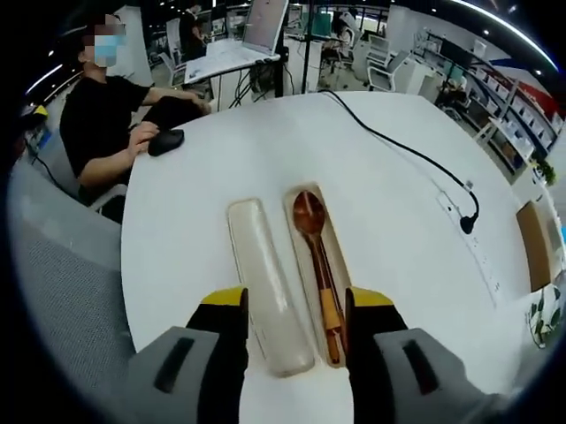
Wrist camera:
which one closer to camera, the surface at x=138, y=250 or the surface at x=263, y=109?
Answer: The surface at x=138, y=250.
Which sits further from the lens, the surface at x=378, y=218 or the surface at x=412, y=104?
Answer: The surface at x=412, y=104.
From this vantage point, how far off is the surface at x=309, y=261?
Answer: About 219mm.
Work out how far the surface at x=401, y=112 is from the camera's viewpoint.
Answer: About 489mm.
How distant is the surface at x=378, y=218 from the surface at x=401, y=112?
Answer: About 463mm.
